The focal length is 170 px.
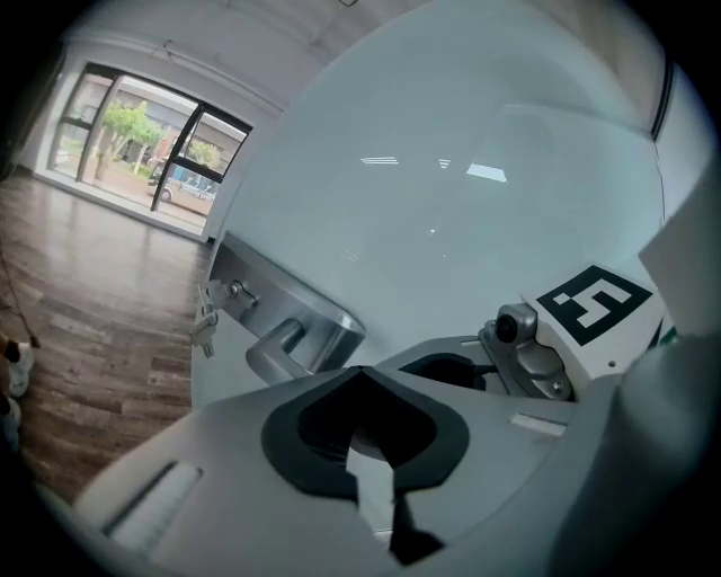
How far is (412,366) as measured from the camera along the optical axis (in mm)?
105

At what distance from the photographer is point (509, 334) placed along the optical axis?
90 millimetres

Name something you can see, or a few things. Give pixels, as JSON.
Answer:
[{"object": "brushed-metal lever handle", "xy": [282, 344]}]

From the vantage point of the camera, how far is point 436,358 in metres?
0.11
